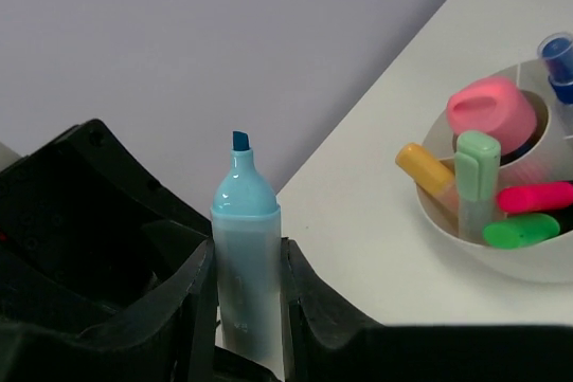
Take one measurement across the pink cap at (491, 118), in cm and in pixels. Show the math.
Physical size ≈ 4.6 cm
Edges: (470, 85), (513, 150)
Size in the image = √((513 - 470)² + (150 - 85)²) = 78 px
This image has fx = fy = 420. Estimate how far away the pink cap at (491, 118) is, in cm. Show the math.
Depth = focal length · physical size / size in the image = 420 · 4.6 / 78 = 24.8 cm
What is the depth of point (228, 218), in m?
0.13
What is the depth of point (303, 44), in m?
0.54
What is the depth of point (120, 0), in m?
0.46
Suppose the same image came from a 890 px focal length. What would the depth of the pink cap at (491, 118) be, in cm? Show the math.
Depth = focal length · physical size / size in the image = 890 · 4.6 / 78 = 52.5 cm
